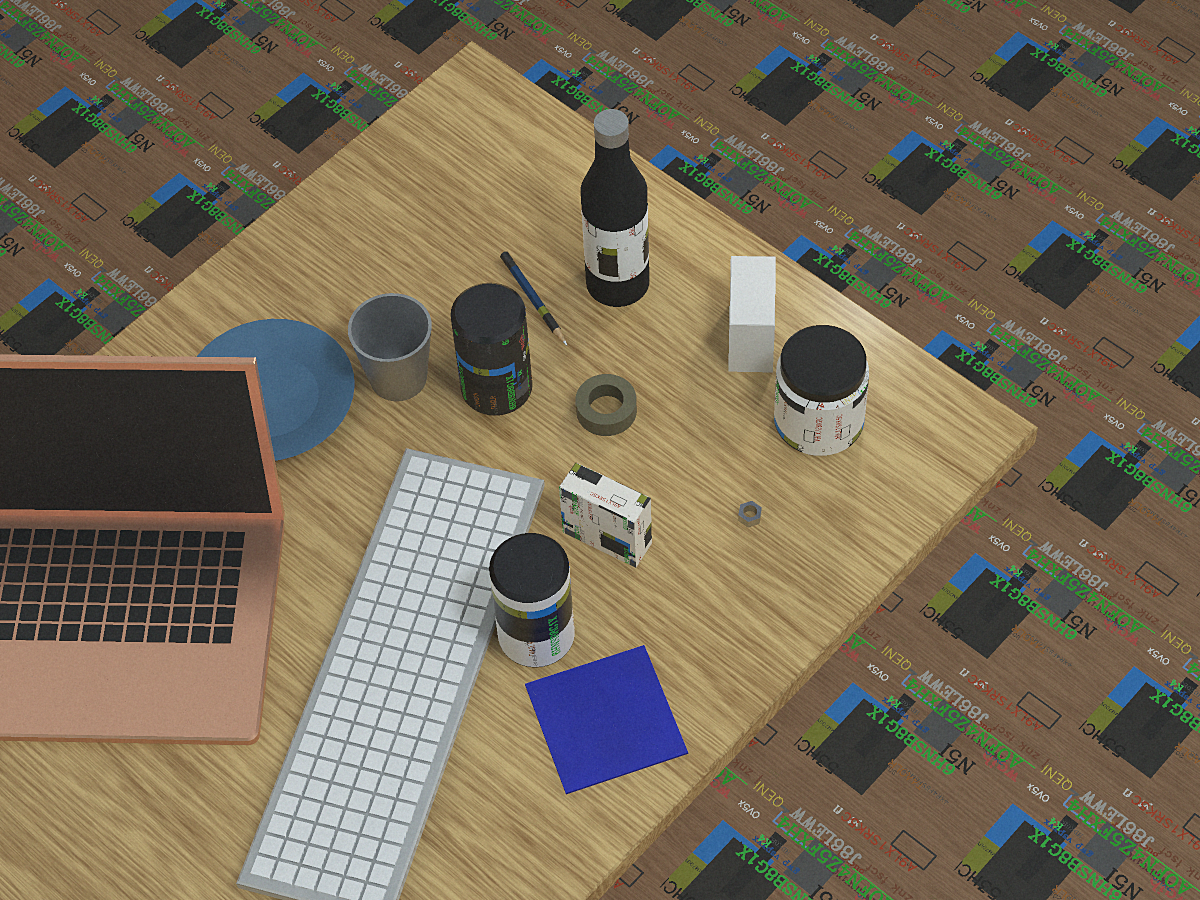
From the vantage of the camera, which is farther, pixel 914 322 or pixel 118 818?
pixel 914 322

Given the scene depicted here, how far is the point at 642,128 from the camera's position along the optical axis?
350.4 cm

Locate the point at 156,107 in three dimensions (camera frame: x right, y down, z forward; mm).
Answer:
(-625, -483, 3553)

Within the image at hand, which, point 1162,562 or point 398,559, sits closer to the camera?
point 398,559

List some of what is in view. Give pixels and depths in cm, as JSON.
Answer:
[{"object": "pencil", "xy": [532, 295], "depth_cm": 235.8}, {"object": "box", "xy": [752, 314], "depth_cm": 225.6}]

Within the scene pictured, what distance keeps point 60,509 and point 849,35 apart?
5.621 ft

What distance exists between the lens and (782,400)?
7.279 feet

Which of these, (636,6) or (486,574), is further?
(636,6)

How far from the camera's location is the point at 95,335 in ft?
10.967

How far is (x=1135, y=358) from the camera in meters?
3.271

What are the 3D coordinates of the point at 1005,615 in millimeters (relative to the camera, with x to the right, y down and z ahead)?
(495, 202, 3074)

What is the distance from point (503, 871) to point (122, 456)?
48.9 centimetres

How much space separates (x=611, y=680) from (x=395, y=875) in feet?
0.825

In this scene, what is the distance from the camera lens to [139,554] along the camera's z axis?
221.4cm

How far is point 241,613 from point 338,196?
1.539 ft

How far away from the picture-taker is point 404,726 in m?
2.111

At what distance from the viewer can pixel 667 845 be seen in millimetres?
2925

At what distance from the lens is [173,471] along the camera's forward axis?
218.7cm
